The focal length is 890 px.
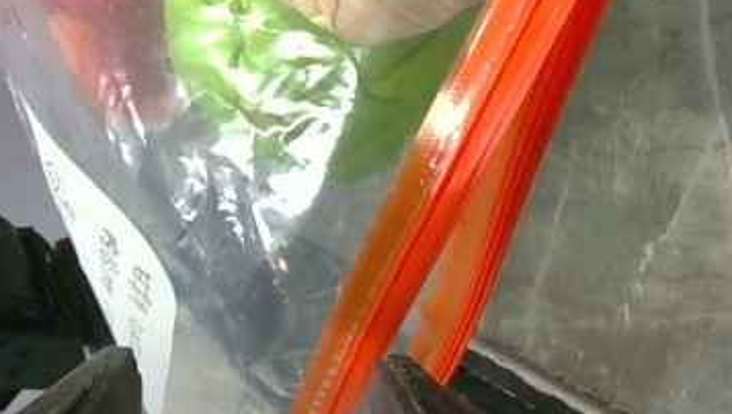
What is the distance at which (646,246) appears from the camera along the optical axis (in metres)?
0.177

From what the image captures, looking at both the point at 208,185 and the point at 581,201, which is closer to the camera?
the point at 208,185

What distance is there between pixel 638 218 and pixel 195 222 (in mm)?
85

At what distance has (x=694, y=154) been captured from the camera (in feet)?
0.529

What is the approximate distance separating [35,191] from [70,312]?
32.6 centimetres

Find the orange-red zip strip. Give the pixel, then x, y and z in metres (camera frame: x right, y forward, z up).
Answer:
(431, 189), at (0.008, 0.121, 0.002)

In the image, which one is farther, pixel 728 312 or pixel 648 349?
pixel 648 349

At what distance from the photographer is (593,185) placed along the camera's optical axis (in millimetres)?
186

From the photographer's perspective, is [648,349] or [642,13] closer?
[642,13]

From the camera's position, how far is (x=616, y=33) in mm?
170

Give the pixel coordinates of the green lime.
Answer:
(273,56)

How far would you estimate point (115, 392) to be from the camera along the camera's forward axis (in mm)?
131

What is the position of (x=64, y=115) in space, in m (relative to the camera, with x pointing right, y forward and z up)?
(-0.061, 0.175, 0.018)

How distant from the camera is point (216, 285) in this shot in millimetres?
164

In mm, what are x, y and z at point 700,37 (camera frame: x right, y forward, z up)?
(55, 154, 28)

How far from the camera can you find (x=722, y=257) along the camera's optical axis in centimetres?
16.2

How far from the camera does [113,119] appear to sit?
170 millimetres

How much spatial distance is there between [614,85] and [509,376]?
88 millimetres

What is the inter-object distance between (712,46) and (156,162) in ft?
0.323
